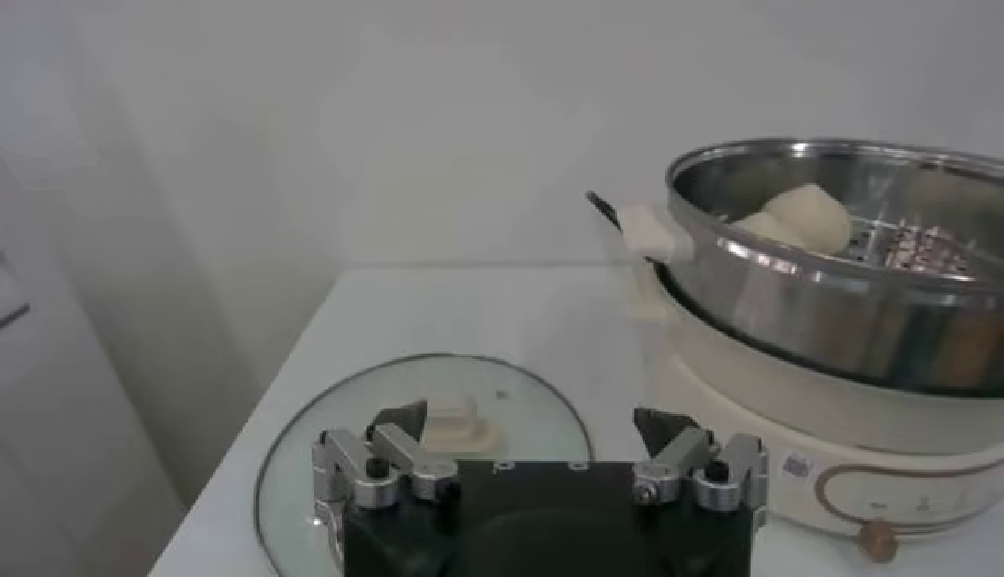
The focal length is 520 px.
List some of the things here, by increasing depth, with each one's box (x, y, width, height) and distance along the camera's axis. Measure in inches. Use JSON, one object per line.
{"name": "stainless steel steamer pot", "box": [657, 140, 347, 257], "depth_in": 11.2}
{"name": "white electric cooker", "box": [631, 265, 373, 296], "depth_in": 13.6}
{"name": "glass pot lid", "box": [254, 354, 337, 223], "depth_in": 19.8}

